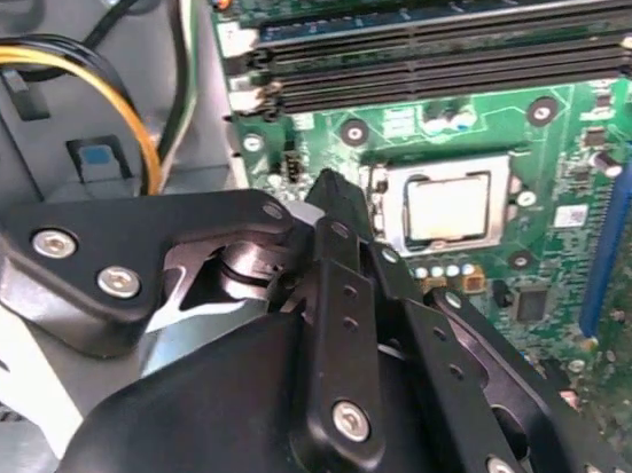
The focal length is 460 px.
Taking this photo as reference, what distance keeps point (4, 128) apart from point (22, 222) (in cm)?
17.2

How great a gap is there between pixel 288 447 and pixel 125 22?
178mm

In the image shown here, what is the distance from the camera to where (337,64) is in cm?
17.5

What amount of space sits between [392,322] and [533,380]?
0.035 m

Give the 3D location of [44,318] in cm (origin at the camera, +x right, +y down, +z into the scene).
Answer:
(-4.2, 1.3, 6.8)

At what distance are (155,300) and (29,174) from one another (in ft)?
0.618

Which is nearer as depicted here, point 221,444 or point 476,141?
point 221,444

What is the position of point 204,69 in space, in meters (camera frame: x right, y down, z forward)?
(-0.046, -0.070, 0.186)

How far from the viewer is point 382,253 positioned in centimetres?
13.0

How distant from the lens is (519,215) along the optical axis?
212 mm

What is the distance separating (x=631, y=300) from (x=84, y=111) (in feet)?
0.838

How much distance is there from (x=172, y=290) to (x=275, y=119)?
0.097 metres

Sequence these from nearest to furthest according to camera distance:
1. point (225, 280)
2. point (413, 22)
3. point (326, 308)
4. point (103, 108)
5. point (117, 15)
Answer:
point (326, 308) → point (225, 280) → point (413, 22) → point (117, 15) → point (103, 108)

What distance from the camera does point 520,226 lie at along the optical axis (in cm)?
21.5

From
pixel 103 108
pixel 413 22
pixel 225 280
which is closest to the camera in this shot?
pixel 225 280

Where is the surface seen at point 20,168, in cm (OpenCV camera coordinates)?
(-14.2, -3.3, 21.2)

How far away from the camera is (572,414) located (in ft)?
0.324

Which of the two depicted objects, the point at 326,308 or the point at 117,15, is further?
the point at 117,15

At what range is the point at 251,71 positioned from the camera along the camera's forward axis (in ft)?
0.533

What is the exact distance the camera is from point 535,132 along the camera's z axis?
0.189 meters

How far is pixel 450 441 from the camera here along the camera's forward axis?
7.3 centimetres

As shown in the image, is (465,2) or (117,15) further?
(117,15)

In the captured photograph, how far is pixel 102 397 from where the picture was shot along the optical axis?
6.7cm
